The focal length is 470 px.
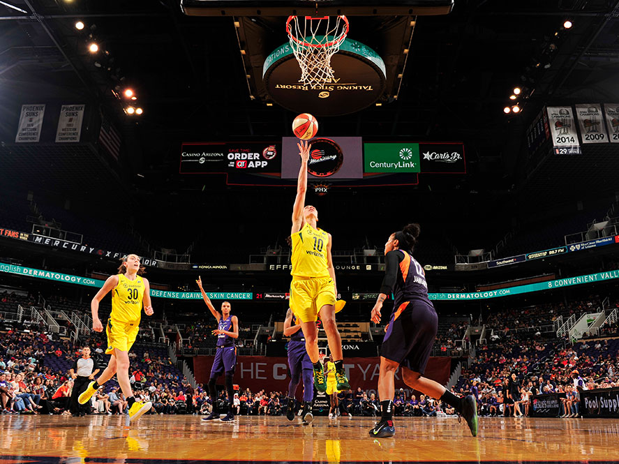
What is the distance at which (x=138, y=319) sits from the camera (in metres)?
6.72

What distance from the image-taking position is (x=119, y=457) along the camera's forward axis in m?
2.66

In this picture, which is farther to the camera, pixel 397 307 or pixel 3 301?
pixel 3 301

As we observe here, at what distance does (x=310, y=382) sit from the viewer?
8.10m

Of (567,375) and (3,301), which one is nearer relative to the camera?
(567,375)

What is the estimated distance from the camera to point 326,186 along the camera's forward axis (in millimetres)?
25655

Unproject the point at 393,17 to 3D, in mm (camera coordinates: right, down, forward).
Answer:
(2318, -5925, 13131)

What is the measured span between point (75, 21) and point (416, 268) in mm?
17985

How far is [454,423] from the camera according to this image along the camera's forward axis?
35.4 feet

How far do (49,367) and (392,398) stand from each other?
2055cm

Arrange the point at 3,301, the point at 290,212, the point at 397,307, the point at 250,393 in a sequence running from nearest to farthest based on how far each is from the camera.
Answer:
1. the point at 397,307
2. the point at 250,393
3. the point at 3,301
4. the point at 290,212

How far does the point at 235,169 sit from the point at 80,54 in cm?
838

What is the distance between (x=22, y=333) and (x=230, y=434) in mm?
22722

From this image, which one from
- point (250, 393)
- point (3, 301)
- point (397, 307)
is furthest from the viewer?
point (3, 301)

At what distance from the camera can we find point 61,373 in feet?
67.6

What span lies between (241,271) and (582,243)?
21352 millimetres

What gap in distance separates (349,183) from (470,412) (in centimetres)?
2036

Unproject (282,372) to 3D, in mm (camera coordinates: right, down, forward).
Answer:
(-1405, 7491, 25236)

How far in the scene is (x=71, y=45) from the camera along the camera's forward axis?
18696 millimetres

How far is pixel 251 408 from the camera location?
65.7 feet

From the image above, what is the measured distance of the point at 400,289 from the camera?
467 cm

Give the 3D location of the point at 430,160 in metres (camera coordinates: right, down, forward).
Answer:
(6.13, -3.59, 23.96)

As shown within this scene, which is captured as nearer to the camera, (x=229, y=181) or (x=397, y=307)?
(x=397, y=307)
